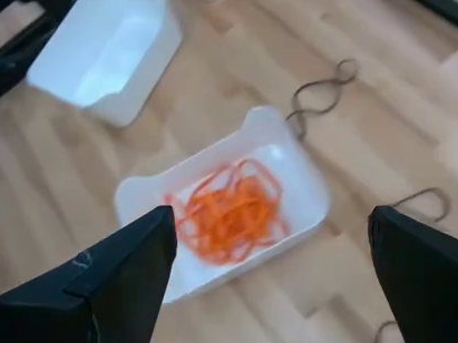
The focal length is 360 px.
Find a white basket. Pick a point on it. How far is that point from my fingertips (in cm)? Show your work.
Where the fingertips would meet: pixel (279, 225), depth ≈ 10.9 cm
White basket: pixel (106, 55), depth ≈ 56.9 cm
Ahead = object depth - fingertip depth = 56.9 - 10.9 = 46.0 cm
Right of the fingertips ≈ -22.8 cm
Down from the fingertips ≈ -18.9 cm
Total distance = √(ahead² + right² + down²) = √(46.0² + (-22.8)² + (-18.9)²) = 54.7 cm
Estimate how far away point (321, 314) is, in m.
0.369
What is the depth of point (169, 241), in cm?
10.0
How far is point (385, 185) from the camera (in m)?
0.398
